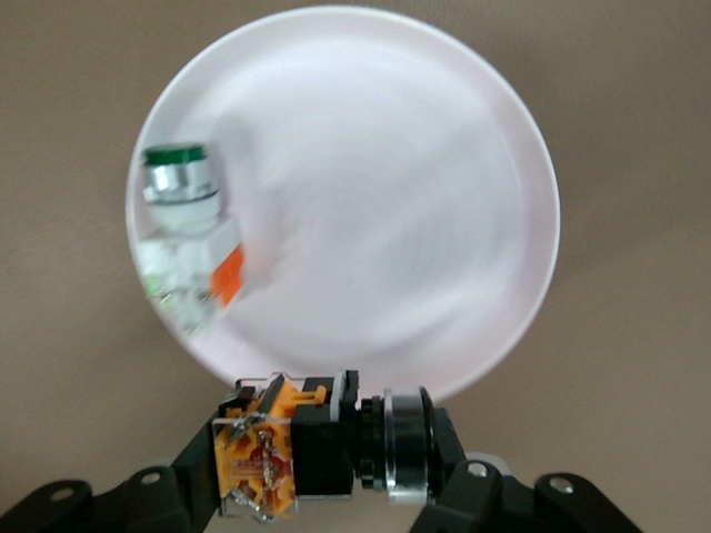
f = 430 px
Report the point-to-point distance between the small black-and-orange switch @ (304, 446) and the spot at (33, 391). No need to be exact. Roughly 229 millimeters.
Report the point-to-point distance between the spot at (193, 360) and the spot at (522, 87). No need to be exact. Roughly 213 millimeters.
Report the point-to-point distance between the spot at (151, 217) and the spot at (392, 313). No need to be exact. Roughly 119 millimeters.
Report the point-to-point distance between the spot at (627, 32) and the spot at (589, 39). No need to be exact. Roughly 14 millimeters.
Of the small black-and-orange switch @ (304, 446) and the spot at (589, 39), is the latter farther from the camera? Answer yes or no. Yes.
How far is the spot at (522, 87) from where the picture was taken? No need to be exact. Close to 172 millimeters.
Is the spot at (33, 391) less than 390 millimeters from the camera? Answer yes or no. Yes.
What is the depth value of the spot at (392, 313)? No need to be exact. It's about 217 millimeters away.
